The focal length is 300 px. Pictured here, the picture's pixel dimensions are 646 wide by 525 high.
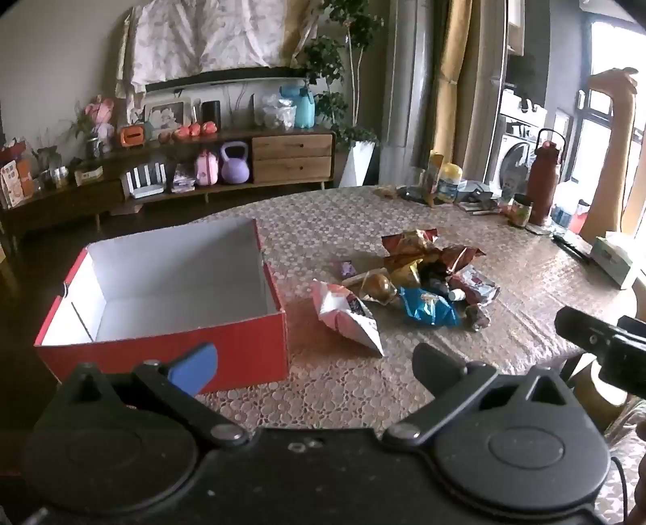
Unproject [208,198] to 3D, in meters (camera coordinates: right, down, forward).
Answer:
(-0.729, -0.512, 1.878)

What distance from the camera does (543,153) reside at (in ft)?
2.14

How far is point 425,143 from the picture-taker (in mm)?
1779

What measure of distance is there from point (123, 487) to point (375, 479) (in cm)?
4.9

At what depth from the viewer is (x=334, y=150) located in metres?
1.80

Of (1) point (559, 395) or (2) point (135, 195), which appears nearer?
(1) point (559, 395)

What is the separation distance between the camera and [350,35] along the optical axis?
56.81 inches

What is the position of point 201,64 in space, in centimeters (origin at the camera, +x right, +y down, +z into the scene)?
(-69.6, -127.1, 138.9)

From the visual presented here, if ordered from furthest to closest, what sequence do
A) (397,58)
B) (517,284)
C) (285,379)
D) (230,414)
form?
(397,58) > (517,284) > (285,379) > (230,414)

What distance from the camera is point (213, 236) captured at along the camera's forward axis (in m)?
0.42

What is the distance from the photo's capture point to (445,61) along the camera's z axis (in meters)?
1.39

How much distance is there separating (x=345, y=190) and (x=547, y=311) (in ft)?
1.97

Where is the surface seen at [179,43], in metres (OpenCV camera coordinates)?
(-0.854, -1.434, 1.299)

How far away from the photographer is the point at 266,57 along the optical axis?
4.935ft

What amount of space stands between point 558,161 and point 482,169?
1.15 m

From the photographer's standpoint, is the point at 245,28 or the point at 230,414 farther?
the point at 245,28

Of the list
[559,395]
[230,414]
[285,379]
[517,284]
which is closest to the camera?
[559,395]

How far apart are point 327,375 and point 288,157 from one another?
5.359 feet

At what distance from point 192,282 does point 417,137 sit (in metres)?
1.83

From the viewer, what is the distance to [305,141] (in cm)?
170.5

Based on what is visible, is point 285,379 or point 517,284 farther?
point 517,284

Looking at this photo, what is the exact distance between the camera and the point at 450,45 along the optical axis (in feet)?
4.27

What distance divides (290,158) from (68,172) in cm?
152.0
